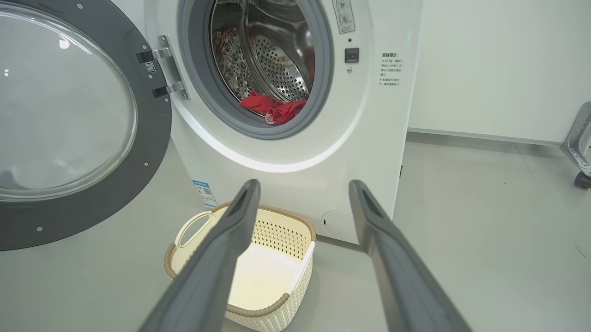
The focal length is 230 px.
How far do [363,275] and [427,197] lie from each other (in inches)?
14.92

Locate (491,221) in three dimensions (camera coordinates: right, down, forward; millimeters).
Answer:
(566, 114, 639)

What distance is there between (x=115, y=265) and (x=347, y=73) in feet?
2.566

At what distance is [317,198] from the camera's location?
21.21 inches

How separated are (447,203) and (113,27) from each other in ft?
3.051

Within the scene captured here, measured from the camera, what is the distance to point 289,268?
1.895ft

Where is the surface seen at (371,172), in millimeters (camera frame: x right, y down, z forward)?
(149, -20, 442)

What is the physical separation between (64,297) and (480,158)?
143.6cm

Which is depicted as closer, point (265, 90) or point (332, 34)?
point (332, 34)

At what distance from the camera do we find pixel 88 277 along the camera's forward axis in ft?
1.996

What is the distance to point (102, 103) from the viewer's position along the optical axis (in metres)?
0.386

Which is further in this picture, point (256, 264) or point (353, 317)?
point (256, 264)

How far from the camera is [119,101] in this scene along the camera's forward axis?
1.346 feet

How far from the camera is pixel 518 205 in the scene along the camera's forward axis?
67.2cm

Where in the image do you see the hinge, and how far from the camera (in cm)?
(171, 69), 49.2 cm

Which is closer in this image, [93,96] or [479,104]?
[93,96]

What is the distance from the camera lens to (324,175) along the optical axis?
49.0 centimetres

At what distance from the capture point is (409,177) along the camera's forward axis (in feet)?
2.733
